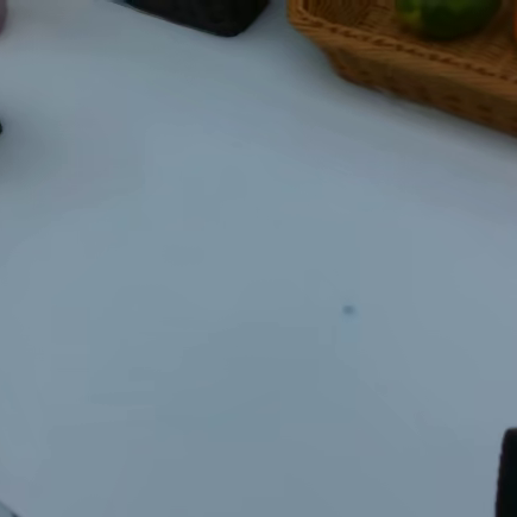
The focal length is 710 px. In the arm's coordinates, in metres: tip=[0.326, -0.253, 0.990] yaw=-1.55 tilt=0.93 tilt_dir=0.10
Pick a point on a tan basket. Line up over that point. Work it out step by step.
Tan basket: at (422, 73)
Where the gripper would land: below the image
Error right in the image: about 0.116 m
Error up in the image: about 0.338 m
Image right, in the arm's axes = (cos(yaw), sin(yaw)) = (cos(-1.55), sin(-1.55)) = (0.021, -1.000)
Image up, in the arm's axes = (-sin(yaw), cos(yaw)) = (1.000, 0.021)
Move = error right * image right + error up * image up = 0.116 * (0.021, -1.000) + 0.338 * (1.000, 0.021) = (0.340, -0.109) m
Target = tip + move = (0.326, -0.253) + (0.340, -0.109) = (0.666, -0.362) m
Distance to move = sqrt(0.340^2 + (-0.109)^2) = 0.357 m
Lined up to begin with (within 0.02 m)? 0.357 >= 0.02, so no
